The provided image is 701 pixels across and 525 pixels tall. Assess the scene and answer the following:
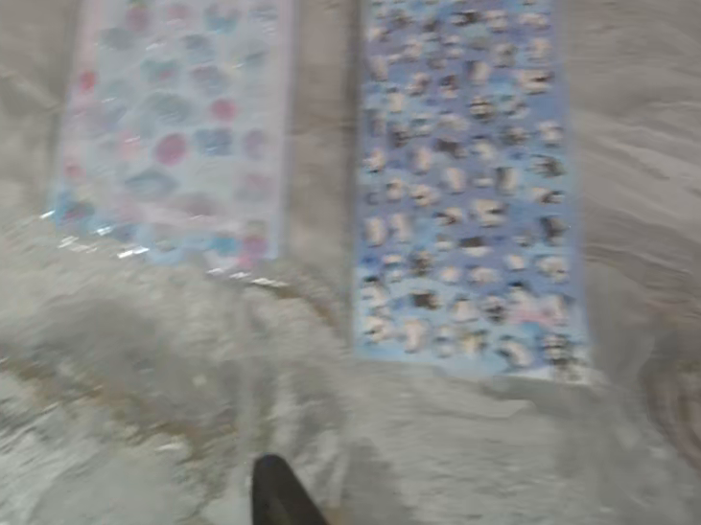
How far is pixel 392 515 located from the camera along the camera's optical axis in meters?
0.279

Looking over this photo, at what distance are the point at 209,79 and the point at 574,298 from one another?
173 mm

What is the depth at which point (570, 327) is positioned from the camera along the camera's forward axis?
12.48 inches

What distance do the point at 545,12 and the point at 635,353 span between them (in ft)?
0.471

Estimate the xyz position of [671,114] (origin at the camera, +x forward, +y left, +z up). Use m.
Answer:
(0.361, -0.140, 0.068)

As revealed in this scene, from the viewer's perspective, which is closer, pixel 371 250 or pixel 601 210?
pixel 371 250

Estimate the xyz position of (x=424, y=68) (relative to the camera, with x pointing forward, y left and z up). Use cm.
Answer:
(31.3, -3.2, 8.3)

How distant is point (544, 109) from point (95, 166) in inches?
8.08

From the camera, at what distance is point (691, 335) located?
345mm

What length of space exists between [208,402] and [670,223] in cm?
22.1

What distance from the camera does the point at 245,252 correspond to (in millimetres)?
265

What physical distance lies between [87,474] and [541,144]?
0.233 m

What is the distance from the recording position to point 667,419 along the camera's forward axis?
334mm

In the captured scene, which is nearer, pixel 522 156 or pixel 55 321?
pixel 55 321

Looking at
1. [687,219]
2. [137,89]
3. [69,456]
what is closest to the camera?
[69,456]

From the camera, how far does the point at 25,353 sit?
22.6cm

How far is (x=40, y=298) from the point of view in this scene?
0.229 metres

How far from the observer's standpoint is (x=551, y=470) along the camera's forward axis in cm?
30.9

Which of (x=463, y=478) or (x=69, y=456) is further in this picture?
(x=463, y=478)

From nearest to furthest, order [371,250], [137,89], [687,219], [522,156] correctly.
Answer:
1. [137,89]
2. [371,250]
3. [522,156]
4. [687,219]

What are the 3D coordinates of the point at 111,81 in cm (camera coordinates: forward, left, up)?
(24.8, 9.6, 6.8)

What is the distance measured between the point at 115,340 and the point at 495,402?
153mm

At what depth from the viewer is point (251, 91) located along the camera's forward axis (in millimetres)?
274
